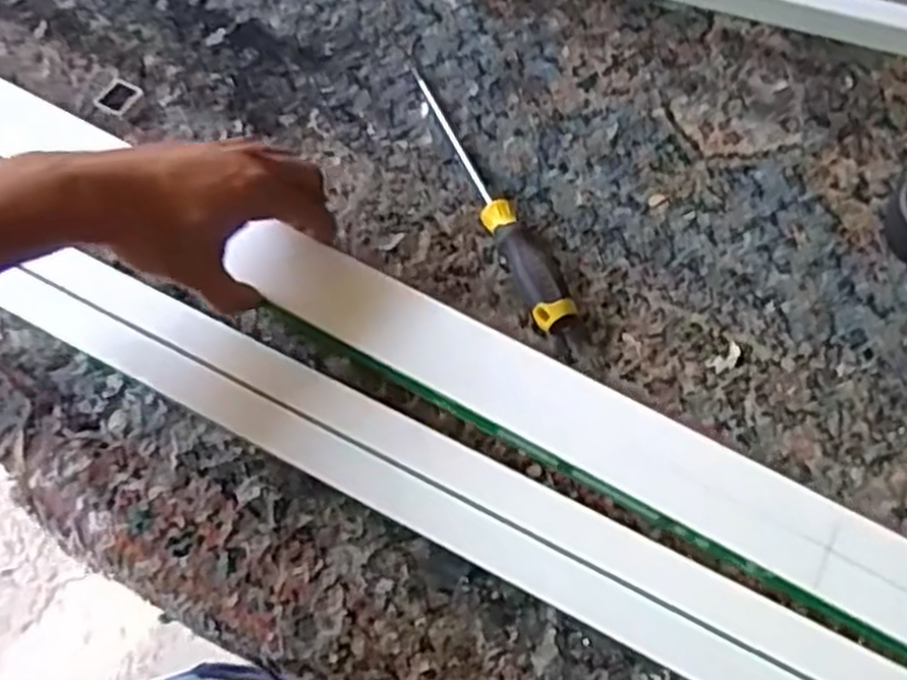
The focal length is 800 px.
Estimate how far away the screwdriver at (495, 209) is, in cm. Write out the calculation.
Opposite edges: (417, 69), (547, 336)
Actual span parallel to the image plane ≈ 20.2 cm
Span in the image = sqrt((547 - 417)^2 + (336 - 69)^2) = 297 px
Depth = focal length * actual span / span in the image = 800 * 20.2 / 297 = 54.4 cm
